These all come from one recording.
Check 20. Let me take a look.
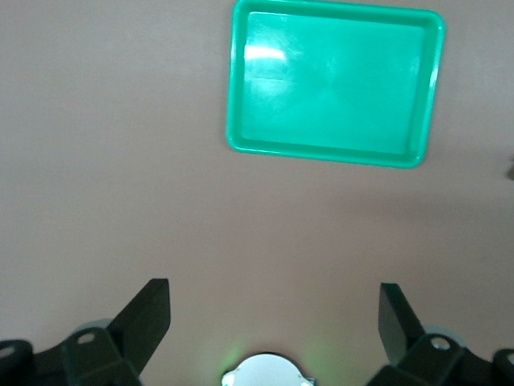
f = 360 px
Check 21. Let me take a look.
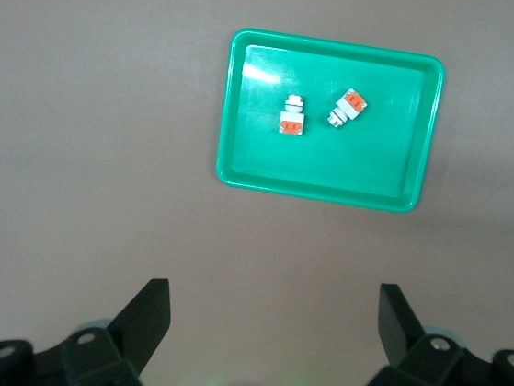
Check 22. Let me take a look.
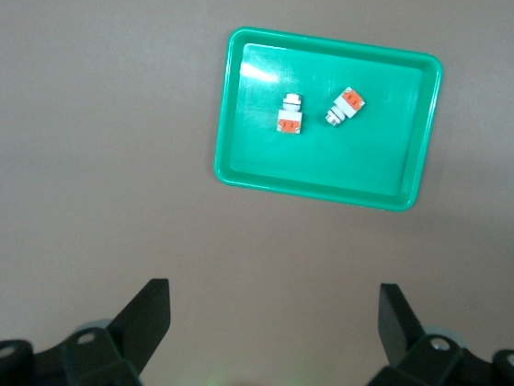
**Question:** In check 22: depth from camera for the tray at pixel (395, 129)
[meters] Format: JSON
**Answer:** {"value_m": 0.590}

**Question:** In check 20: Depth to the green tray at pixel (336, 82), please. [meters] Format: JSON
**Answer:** {"value_m": 0.604}

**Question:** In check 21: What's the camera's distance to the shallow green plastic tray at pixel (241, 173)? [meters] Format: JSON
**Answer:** {"value_m": 0.613}

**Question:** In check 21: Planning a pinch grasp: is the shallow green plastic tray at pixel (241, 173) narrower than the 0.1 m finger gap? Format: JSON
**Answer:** {"value": false}

